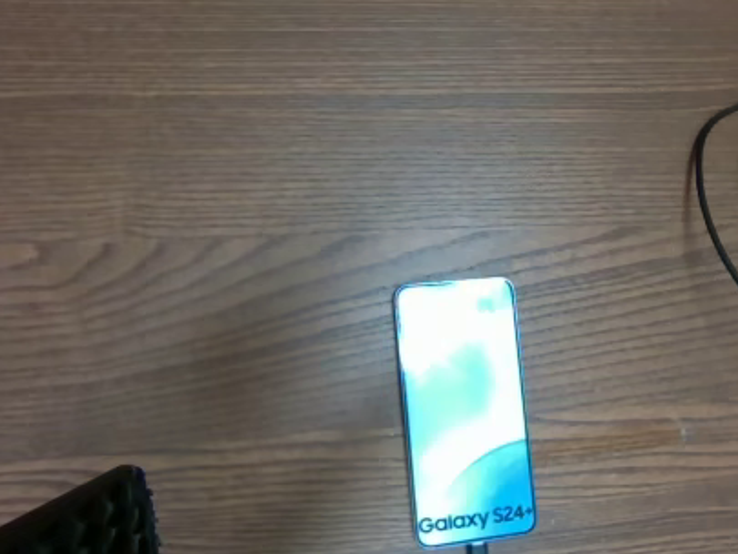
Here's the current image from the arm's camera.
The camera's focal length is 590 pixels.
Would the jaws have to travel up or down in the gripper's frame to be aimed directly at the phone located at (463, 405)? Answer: down
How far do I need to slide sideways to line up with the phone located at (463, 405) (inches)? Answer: right: 0.6
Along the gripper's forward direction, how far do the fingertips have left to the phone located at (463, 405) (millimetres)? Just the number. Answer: 224
